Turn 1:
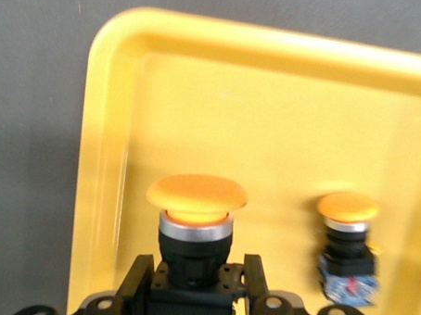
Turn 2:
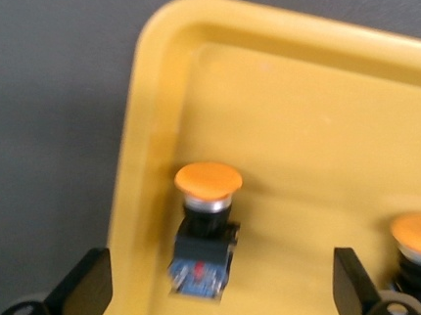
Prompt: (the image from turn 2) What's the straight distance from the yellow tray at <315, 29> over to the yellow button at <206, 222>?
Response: 13 cm

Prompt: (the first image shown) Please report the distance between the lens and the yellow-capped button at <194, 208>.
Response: 13 cm

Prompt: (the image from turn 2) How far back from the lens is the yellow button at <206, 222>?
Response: 23 cm

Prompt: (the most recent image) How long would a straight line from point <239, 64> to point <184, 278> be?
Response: 13 cm

